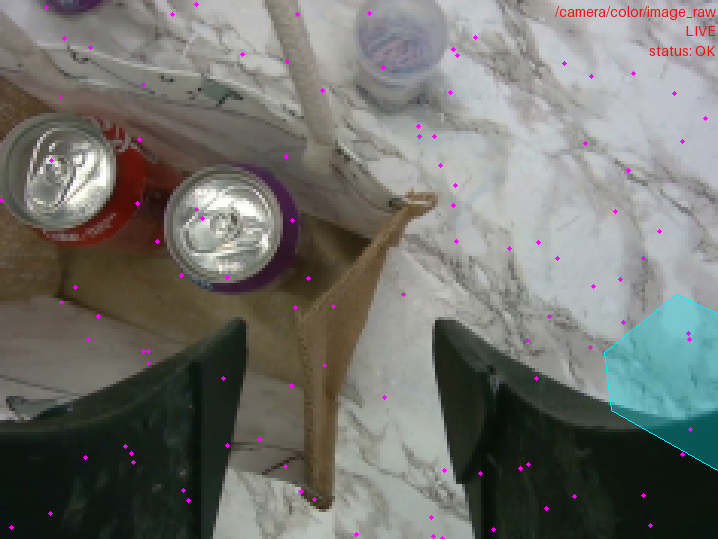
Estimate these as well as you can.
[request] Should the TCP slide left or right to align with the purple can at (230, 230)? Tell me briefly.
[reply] Left, as far as I can tell.
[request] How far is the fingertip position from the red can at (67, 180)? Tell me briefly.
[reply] 14.8 cm from the fingertips.
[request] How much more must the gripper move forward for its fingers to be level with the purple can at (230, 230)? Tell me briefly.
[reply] 6.4 cm in the pointing direction.
